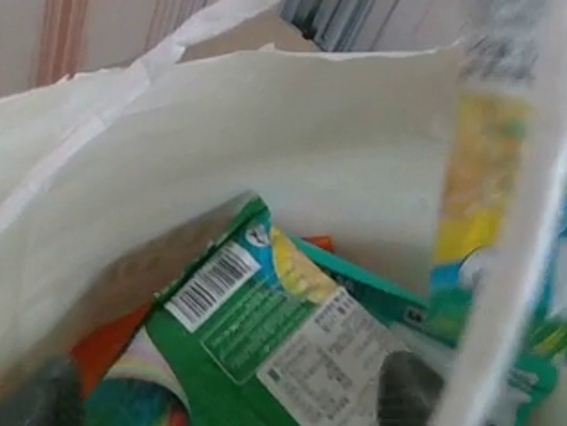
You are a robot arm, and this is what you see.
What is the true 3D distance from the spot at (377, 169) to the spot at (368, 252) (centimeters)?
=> Approximately 4.3 cm.
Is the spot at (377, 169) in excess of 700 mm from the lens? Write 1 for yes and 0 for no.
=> 0
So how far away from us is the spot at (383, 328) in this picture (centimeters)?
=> Looks like 26.8 cm.
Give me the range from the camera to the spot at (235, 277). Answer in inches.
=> Maybe 10.2 in.
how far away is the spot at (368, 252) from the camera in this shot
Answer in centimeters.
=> Close to 30.3 cm.
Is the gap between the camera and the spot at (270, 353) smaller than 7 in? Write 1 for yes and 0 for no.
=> 0
